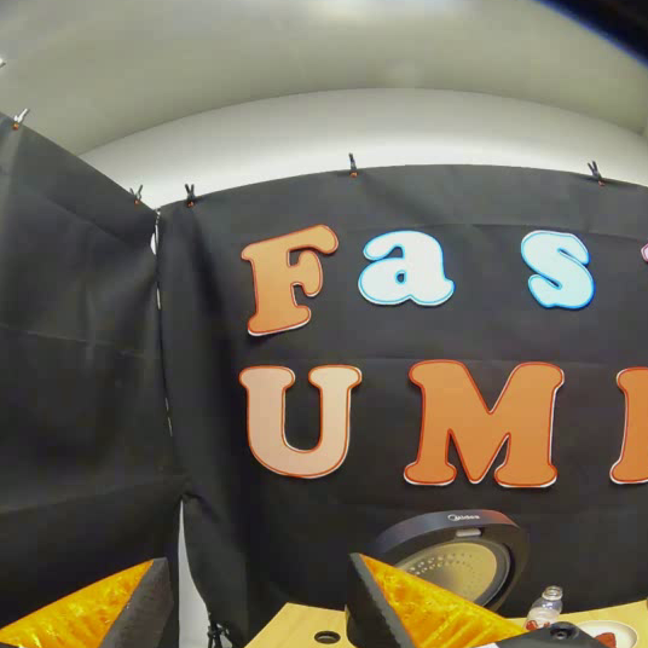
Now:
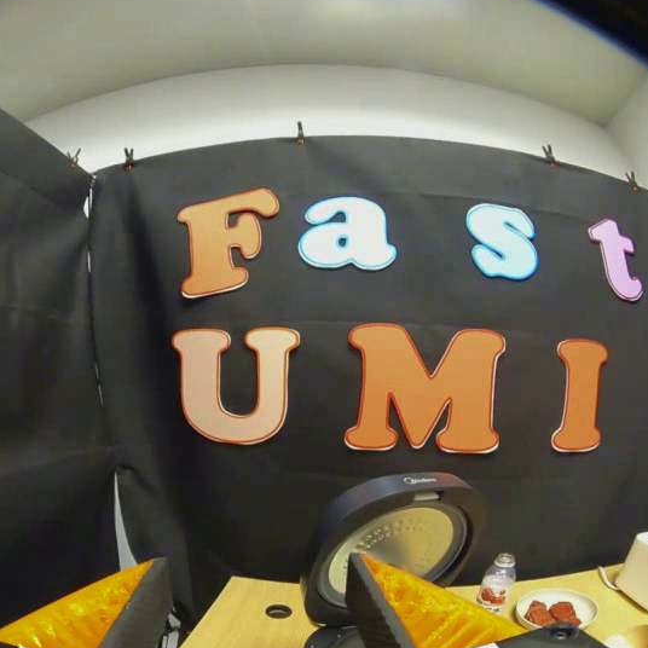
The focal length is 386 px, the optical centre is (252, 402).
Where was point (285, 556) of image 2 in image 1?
[340, 587]
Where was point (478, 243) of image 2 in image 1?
[533, 273]
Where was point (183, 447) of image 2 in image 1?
[248, 479]
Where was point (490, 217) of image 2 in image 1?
[544, 244]
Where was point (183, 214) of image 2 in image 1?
[246, 252]
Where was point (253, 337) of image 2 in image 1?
[316, 375]
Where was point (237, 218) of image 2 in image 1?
[298, 255]
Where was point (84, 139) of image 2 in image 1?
[143, 174]
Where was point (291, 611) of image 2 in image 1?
[339, 637]
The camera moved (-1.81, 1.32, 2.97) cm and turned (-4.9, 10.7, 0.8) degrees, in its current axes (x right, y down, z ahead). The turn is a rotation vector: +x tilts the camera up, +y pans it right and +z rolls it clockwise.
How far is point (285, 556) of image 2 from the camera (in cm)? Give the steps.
Match in image 1: (340, 587)
Lens distortion: too large to triangulate
Depth by eye ~ 88.6 cm
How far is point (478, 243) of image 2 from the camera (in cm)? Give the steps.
Match in image 1: (533, 273)
Lens distortion: too large to triangulate
Depth by eye ~ 72.0 cm
